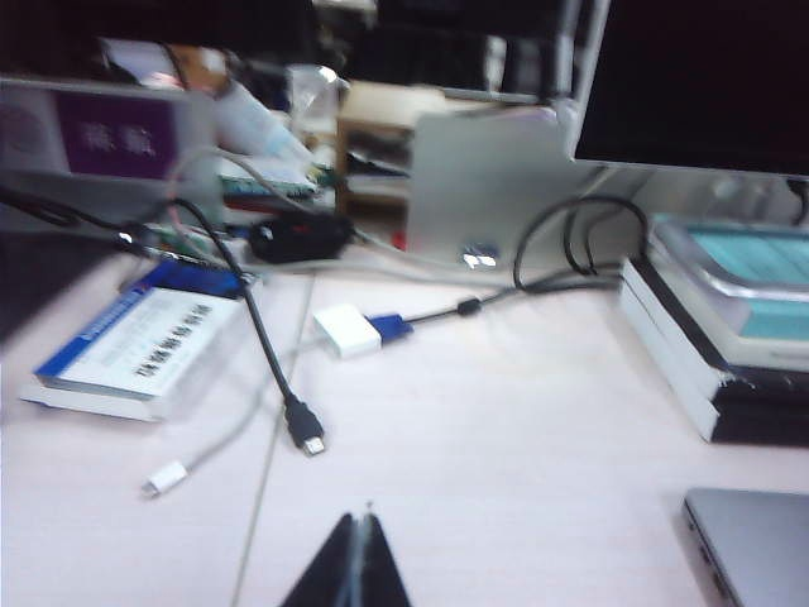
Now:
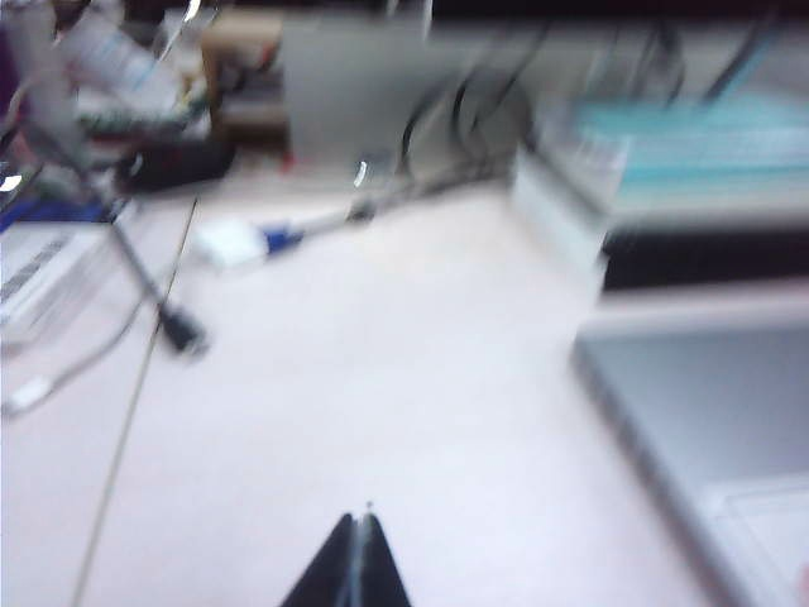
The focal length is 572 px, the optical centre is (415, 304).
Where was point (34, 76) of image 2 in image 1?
[194, 149]
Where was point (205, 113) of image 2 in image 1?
[330, 184]
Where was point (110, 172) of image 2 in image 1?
[241, 240]
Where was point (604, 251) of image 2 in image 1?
[716, 401]
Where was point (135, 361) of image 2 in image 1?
[260, 451]
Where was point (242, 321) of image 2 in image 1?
[355, 419]
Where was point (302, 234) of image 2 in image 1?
[414, 324]
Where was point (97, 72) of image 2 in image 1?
[242, 136]
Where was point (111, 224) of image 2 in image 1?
[242, 300]
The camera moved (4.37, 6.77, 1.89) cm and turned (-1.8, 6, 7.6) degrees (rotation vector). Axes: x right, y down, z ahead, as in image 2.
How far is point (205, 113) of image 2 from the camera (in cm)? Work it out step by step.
In image 1: (330, 184)
Lens distortion: small
With the camera's turn undone = (330, 184) rotated by (1.8, -6, -7.6) degrees = (250, 179)
Parallax in y = 179 - 113 = 66 px
Pixels from centre = 179 - 304 = -125 px
Depth = (focal length × move down - pixels from centre × move ahead) / parallax = (572 × 6.77 - (-125) × 1.89) / 66 = (3872.44 - (-236.25)) / 66 = 4108.69 / 66 = 62.3 cm
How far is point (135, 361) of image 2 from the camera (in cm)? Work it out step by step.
In image 1: (260, 451)
Lens distortion: small
With the camera's turn undone = (260, 451) rotated by (1.8, -6, -7.6) degrees = (216, 460)
Parallax in y = 460 - 361 = 99 px
Pixels from centre = 460 - 304 = 156 px
Depth = (focal length × move down - pixels from centre × move ahead) / parallax = (572 × 6.77 - 156 × 1.89) / 99 = (3872.44 - 294.84) / 99 = 3577.6 / 99 = 36.1 cm
